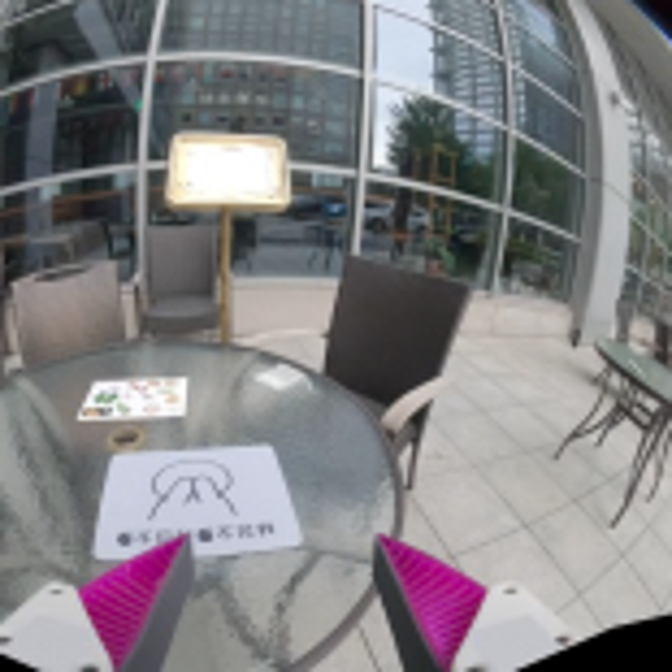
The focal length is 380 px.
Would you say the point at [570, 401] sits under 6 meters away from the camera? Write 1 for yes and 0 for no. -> 1
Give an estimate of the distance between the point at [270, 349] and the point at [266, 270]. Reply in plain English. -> The point at [270, 349] and the point at [266, 270] are 0.74 meters apart.
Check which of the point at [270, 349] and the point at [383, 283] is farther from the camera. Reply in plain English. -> Of the point at [270, 349] and the point at [383, 283], the one with the larger depth is the point at [270, 349].
